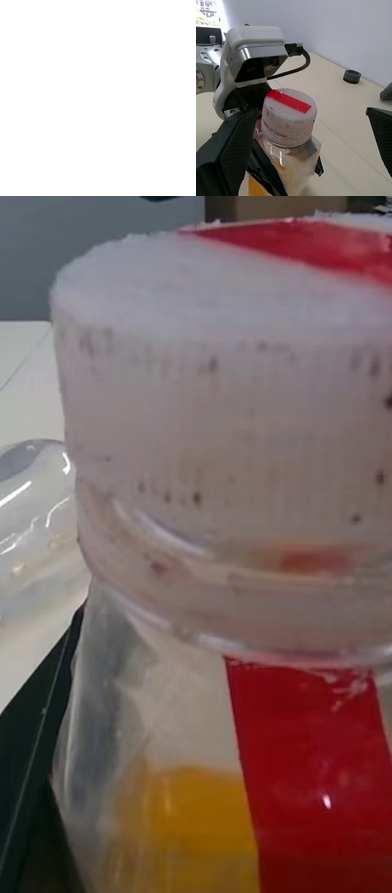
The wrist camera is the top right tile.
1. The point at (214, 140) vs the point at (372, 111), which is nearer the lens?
The point at (214, 140).
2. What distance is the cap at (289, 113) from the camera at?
About 0.106m.
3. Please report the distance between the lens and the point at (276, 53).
Around 0.125m.
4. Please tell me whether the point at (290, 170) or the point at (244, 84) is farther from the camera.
The farther one is the point at (244, 84).
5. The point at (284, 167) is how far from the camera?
Its depth is about 0.120m.
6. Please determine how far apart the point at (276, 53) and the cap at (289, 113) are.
Just about 0.050m.
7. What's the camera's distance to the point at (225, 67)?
0.137m from the camera.
